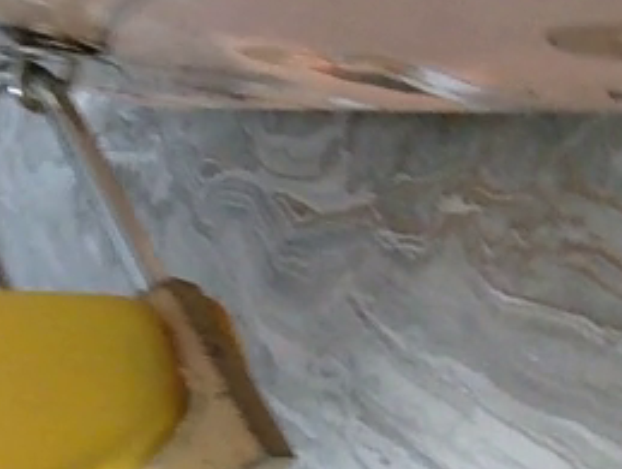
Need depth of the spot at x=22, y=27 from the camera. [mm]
~121 millimeters
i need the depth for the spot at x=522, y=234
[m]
~0.152 meters
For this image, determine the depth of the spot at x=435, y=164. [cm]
~17.4 centimeters
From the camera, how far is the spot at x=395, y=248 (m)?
~0.184 meters
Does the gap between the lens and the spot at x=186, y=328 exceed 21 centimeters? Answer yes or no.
No
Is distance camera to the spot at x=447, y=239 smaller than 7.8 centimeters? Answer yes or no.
No
